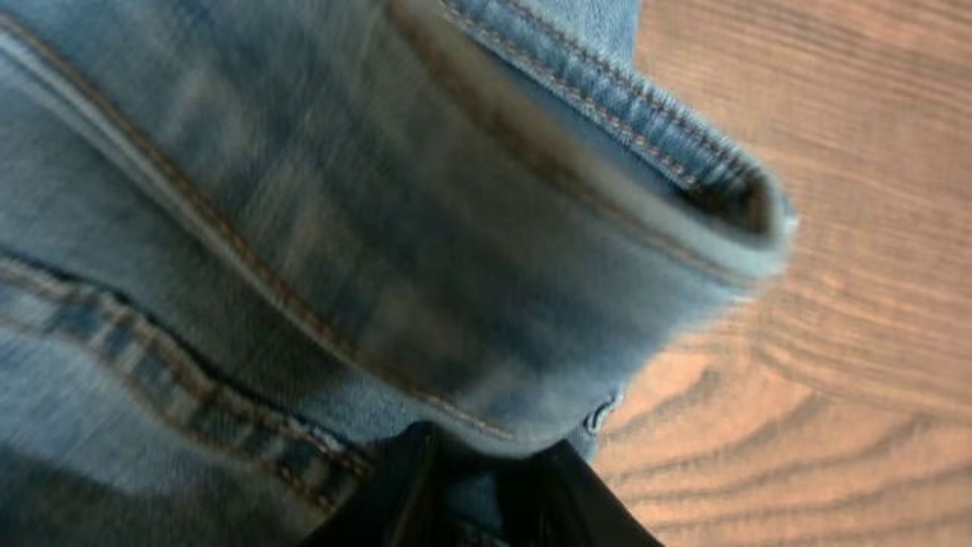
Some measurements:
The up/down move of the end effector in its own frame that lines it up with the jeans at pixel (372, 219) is 3.5 cm up.
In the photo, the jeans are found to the left of the gripper.
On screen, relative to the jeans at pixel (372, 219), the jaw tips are lower.
